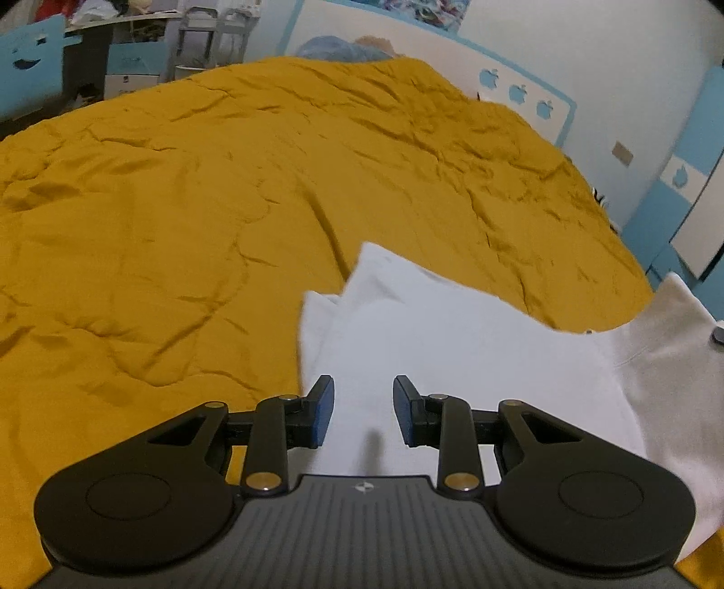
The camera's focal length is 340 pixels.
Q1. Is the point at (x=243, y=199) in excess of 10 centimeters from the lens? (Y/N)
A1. Y

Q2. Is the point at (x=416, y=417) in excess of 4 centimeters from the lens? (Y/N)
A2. Y

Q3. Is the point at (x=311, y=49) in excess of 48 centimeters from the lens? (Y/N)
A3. Y

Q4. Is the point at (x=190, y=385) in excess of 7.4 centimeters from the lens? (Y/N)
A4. Y

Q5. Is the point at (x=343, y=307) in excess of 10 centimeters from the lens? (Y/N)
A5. Y

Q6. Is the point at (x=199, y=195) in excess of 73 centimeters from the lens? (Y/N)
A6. N

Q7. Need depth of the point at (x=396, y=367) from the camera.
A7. 21.6 centimeters

